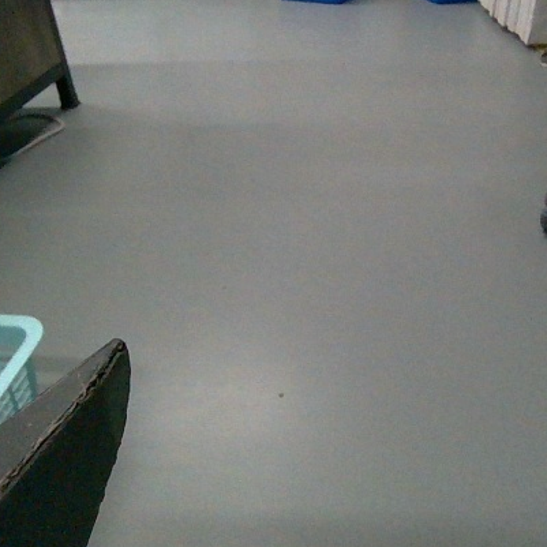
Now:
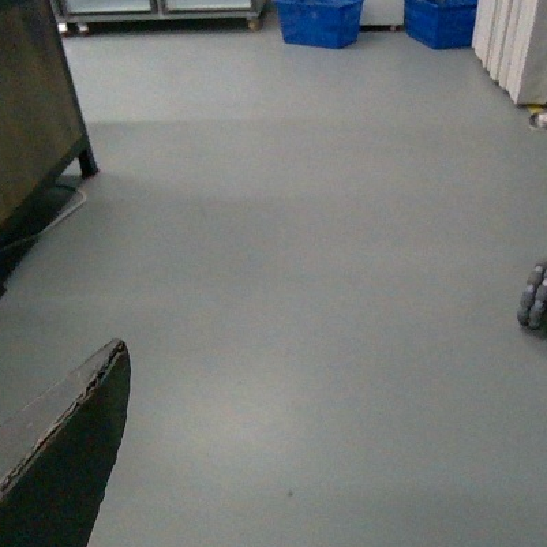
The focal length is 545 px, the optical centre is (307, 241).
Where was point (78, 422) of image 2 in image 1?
on the gripper
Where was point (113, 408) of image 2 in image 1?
on the gripper
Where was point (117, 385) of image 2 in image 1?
on the gripper
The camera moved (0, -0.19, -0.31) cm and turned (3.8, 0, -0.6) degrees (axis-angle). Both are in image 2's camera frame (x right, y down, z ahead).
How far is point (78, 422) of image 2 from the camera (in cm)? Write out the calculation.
In image 1: it moves with the camera, so can't triangulate
Depth by eye ≈ 7.9 cm
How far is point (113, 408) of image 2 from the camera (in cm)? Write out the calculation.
In image 1: it moves with the camera, so can't triangulate
Depth by eye ≈ 9.1 cm
